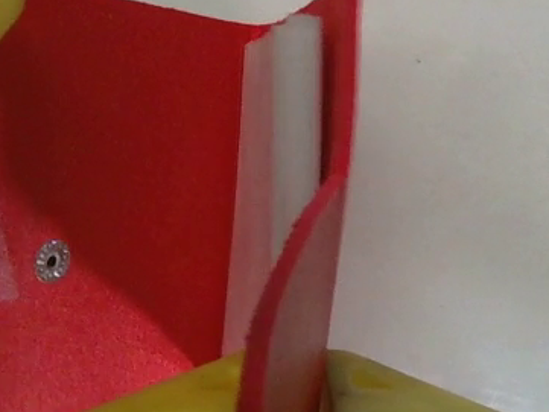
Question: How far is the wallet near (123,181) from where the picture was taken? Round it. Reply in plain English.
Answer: The photo places the wallet near (123,181) at a depth of 0.13 metres.

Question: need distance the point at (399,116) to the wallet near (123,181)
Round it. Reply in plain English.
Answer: The direct distance between the point at (399,116) and the wallet near (123,181) works out to 0.07 metres.

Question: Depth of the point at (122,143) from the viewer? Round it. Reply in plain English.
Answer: From the lens, the point at (122,143) is about 0.13 metres away.

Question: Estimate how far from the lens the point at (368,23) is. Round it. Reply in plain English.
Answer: From the lens, the point at (368,23) is about 0.15 metres away.

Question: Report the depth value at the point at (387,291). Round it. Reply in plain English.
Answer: The camera is separated from the point at (387,291) by 0.16 metres.

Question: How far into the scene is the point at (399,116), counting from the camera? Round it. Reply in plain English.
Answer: The point at (399,116) lies at roughly 0.15 metres from the camera.

